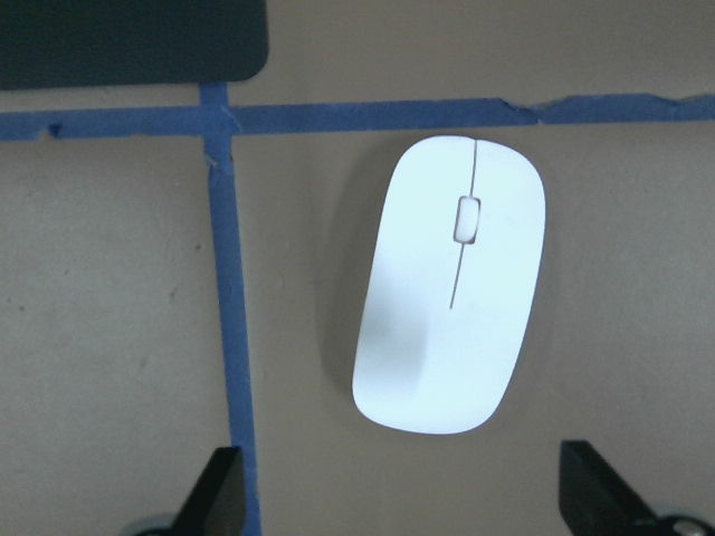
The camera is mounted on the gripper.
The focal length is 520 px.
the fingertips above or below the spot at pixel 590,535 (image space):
Above.
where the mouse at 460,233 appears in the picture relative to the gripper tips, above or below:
Above.
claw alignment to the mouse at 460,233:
Right by 1 inch, up by 3 inches.
